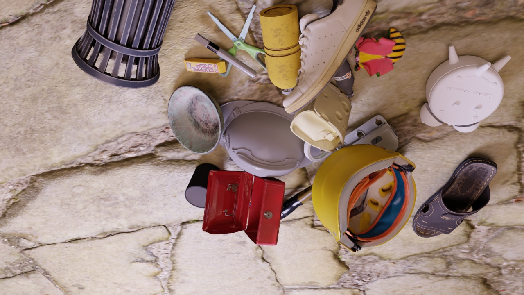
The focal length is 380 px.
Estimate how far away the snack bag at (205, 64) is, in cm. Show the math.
Edges: (184, 64), (225, 66)
Real size across the view: about 8.7 cm
Size in pixels = sqrt((225 - 184)^2 + (66 - 64)^2) = 41 px
Distance from the camera = focal length * real size / size in pixels = 380 * 8.7 / 41 = 80.6 cm
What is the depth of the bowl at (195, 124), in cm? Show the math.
Edges: (194, 86), (194, 153)
Real size across the view: about 14.8 cm
Size in pixels = 153 - 86 = 67 px
Distance from the camera = focal length * real size / size in pixels = 380 * 14.8 / 67 = 83.9 cm
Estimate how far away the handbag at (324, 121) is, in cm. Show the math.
Edges: (303, 140), (348, 99)
Real size across the view: about 12.4 cm
Size in pixels = sqrt((348 - 303)^2 + (140 - 99)^2) = 61 px
Distance from the camera = focal length * real size / size in pixels = 380 * 12.4 / 61 = 77.2 cm
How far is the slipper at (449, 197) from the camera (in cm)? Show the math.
Edges: (493, 161), (422, 237)
Real size across the view: about 23.9 cm
Size in pixels = sqrt((493 - 422)^2 + (237 - 161)^2) = 104 px
Distance from the camera = focal length * real size / size in pixels = 380 * 23.9 / 104 = 87.3 cm
